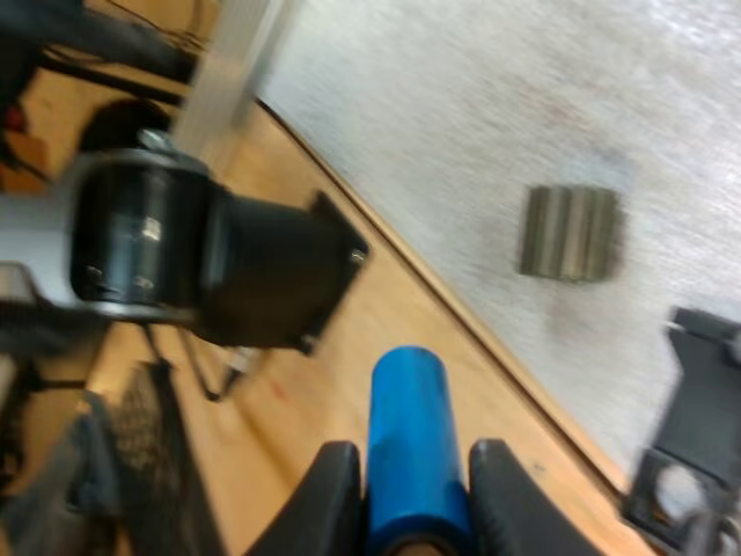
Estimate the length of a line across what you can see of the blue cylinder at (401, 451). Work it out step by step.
True size: about 1.5 cm
Edge pixels: (368, 451), (457, 451)
Size in the image = 457 - 368 = 89 px
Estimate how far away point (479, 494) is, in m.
0.09
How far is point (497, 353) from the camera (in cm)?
36.4
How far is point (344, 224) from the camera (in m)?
0.46
